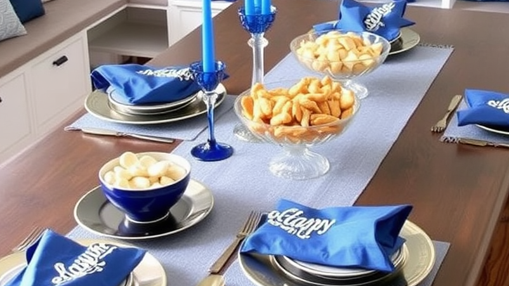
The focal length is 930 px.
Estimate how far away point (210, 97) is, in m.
1.835
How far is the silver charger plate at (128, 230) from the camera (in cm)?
160.0
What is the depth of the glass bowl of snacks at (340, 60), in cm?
206.8
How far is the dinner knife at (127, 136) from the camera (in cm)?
195.1
